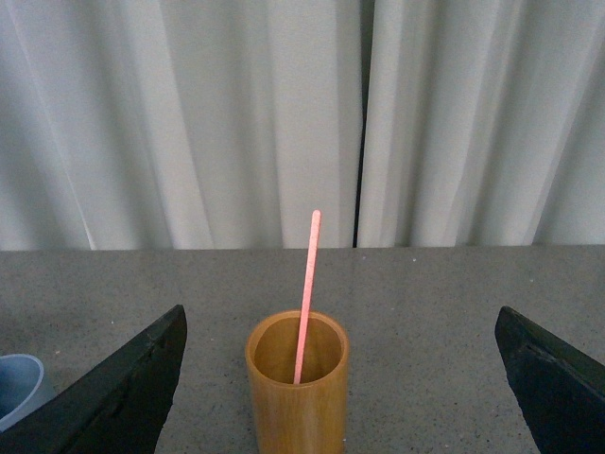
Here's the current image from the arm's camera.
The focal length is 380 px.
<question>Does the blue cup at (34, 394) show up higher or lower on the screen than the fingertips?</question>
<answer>Lower</answer>
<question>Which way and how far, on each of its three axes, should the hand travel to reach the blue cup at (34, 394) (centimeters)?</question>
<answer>Left: 21.9 centimeters, down: 18.7 centimeters, forward: 11.2 centimeters</answer>
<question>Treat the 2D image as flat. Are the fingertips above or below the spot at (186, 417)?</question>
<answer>Above</answer>
